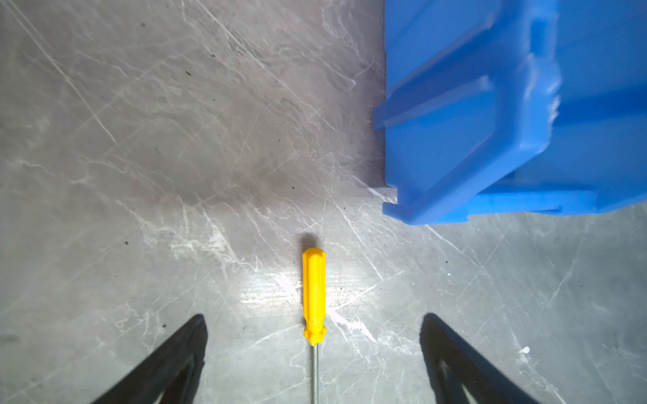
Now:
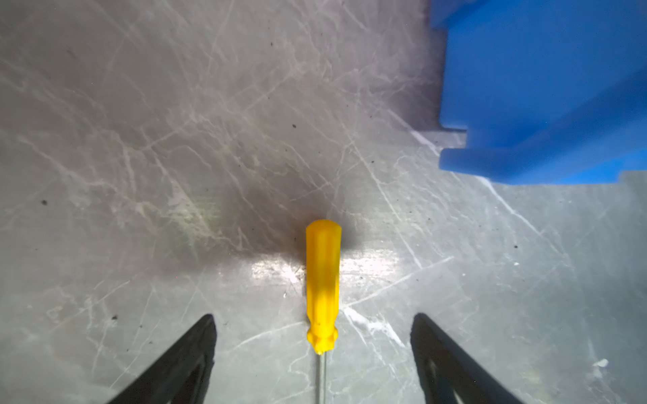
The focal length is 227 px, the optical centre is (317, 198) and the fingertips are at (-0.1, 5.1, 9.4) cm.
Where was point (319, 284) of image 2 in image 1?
[312, 291]
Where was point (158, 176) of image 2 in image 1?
[204, 223]
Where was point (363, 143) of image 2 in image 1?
[338, 196]
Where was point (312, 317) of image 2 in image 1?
[307, 317]
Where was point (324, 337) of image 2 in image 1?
[316, 332]
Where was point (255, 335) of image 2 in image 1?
[265, 336]
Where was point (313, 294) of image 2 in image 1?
[307, 298]
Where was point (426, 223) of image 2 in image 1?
[383, 247]
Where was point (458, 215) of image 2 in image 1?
[404, 241]
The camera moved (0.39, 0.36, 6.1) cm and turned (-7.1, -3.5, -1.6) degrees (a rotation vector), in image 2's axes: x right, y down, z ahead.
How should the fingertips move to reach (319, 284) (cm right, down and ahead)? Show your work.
In image 1: (312, 291)
Lens distortion: small, but non-square pixels can throw off triangulation
Depth by eye ≈ 11.3 cm
Right of the camera ≈ 0.1 cm
Down from the camera ≈ 4.0 cm
Offset = (right, down, depth) - fingertips = (0.1, 4.0, 11.3) - (-0.1, 5.1, 9.4) = (0.2, -1.1, 1.9) cm
Between the fingers? no
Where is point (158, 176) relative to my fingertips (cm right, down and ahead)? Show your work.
In image 1: (204, 223)
Lens distortion: small
With the camera's turn undone = (204, 223) rotated by (7.1, 3.5, 1.6) degrees = (221, 192)
Disparity in x = 221 - 158 = 63 px
Pixels from centre = 221 - 317 = -96 px
Depth = (focal length · move right - pixels from centre · move ahead) / disparity = (227 · 0.39 - (-96) · 6.1) / 63 = (88.53 - (-585.6)) / 63 = 674.13 / 63 = 10.7 cm
Right of the camera = (x - centre x) · depth / focal length = (158 - 317) · 10.7 / 227 = -7.5 cm
Down from the camera = (y - centre y) · depth / focal length = (176 - 198) · 10.7 / 227 = -1.0 cm
Offset = (right, down, depth) - fingertips = (-7.5, -1.0, 10.7) - (-0.1, 5.1, 9.4) = (-7.4, -6.1, 1.3) cm
Between the fingers? no
